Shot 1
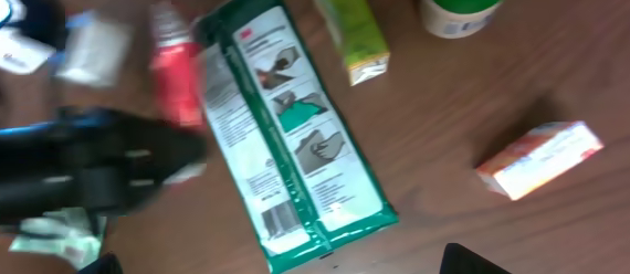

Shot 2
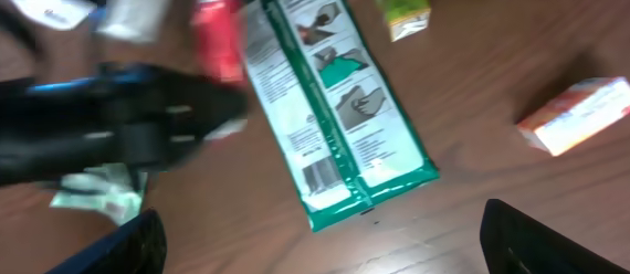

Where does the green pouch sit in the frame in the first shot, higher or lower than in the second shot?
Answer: lower
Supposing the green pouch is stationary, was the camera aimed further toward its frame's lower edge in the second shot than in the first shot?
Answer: yes
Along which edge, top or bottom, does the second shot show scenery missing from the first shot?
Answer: bottom
